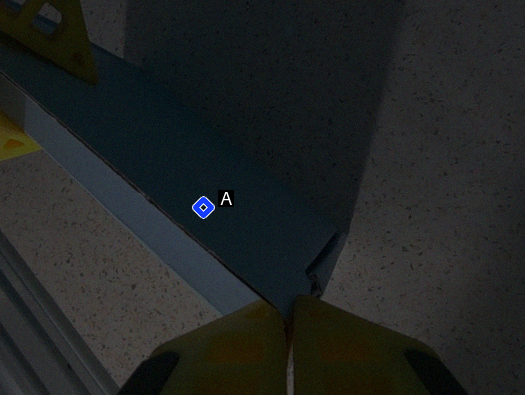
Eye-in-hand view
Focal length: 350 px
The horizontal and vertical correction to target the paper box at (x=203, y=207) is 30mm to the left and 12mm up.
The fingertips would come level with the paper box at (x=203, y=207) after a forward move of 36mm.
